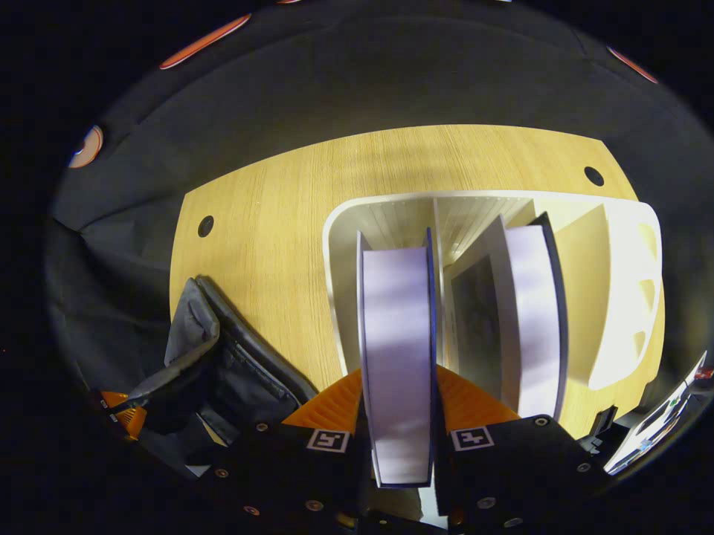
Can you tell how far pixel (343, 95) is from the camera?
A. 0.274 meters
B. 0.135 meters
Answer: A. 0.274 meters
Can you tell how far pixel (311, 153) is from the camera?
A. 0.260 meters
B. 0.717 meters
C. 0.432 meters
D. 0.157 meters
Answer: C. 0.432 meters
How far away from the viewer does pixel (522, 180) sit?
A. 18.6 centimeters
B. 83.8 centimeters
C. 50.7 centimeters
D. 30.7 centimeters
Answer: D. 30.7 centimeters
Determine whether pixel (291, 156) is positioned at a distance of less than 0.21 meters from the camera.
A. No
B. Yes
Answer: A. No
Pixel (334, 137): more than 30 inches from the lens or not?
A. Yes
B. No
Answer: B. No
